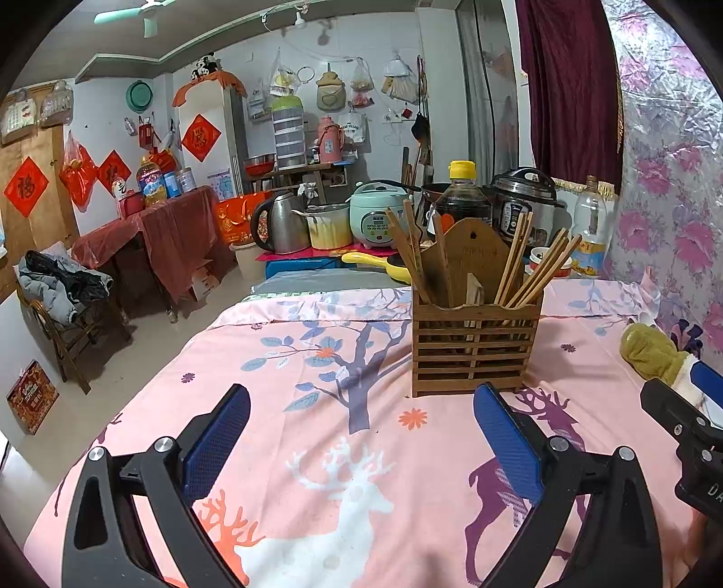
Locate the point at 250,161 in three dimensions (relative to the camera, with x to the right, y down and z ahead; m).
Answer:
(-0.830, -1.075, 1.719)

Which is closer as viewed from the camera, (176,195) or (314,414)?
(314,414)

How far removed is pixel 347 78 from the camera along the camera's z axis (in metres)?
1.716

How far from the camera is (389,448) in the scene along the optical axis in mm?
251

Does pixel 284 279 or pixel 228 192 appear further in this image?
pixel 228 192

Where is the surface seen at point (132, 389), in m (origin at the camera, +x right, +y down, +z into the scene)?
(-1.187, 0.416, 1.017)

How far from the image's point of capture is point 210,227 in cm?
173.9

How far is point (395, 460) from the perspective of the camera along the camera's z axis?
0.237 meters

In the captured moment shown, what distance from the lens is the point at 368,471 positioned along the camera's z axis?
22.8 centimetres

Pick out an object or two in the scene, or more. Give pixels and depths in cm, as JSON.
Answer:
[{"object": "slatted wooden utensil holder", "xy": [475, 344], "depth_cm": 28.2}]

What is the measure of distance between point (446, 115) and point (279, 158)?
133.0 centimetres

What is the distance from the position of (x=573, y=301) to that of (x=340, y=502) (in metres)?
0.577

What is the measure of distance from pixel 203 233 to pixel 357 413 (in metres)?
1.885

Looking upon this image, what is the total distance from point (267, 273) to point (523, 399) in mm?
915

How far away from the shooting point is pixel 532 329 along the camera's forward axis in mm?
267

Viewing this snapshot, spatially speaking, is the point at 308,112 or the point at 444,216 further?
the point at 308,112

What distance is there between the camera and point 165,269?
1313mm

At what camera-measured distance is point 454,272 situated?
31.3 cm
